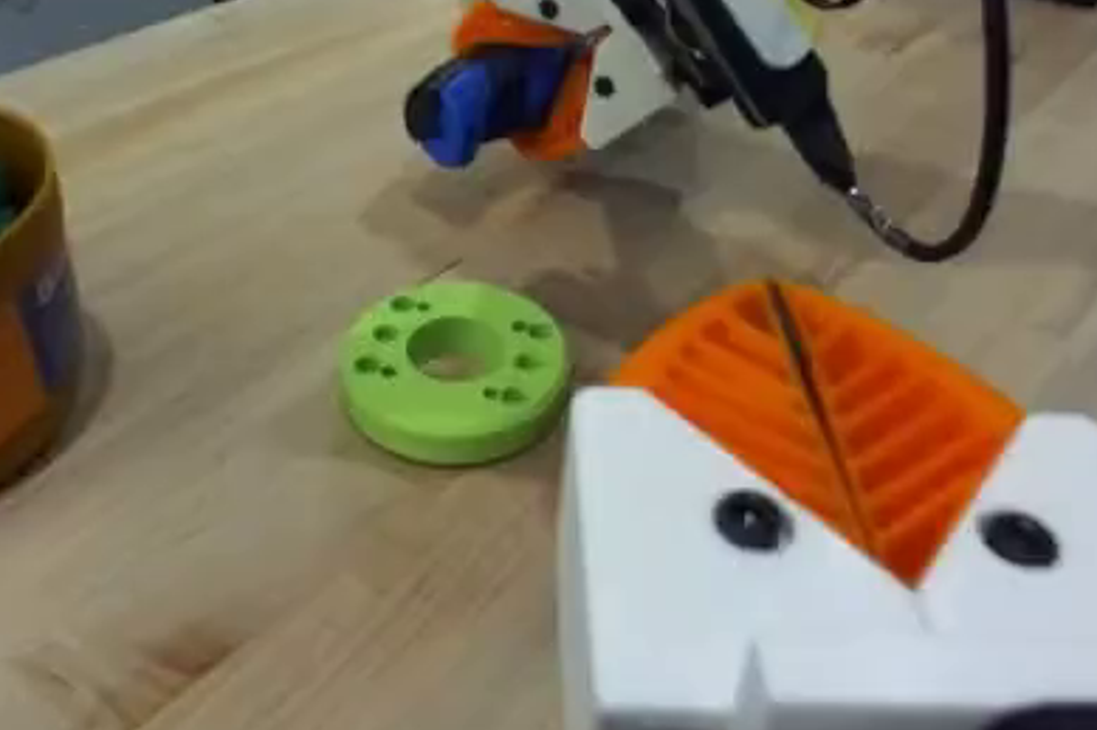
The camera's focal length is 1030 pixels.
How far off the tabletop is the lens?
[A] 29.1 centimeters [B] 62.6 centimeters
A
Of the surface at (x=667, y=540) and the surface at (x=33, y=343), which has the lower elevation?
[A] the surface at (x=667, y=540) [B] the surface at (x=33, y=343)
B
